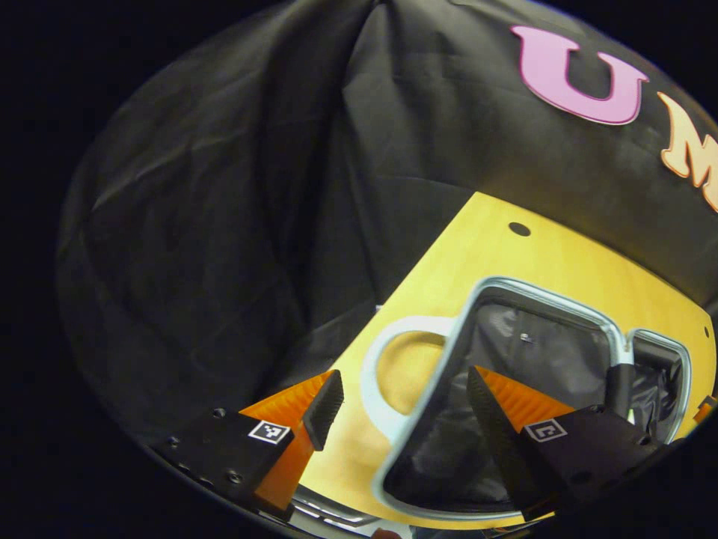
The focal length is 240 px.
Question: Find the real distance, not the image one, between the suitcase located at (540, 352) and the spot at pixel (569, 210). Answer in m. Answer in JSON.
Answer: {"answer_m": 0.469}

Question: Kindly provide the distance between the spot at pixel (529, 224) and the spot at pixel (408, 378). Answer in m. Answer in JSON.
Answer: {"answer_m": 0.476}

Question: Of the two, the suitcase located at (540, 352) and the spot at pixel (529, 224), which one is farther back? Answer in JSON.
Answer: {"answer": "spot at pixel (529, 224)"}

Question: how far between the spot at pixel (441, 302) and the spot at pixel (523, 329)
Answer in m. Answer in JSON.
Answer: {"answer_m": 0.117}

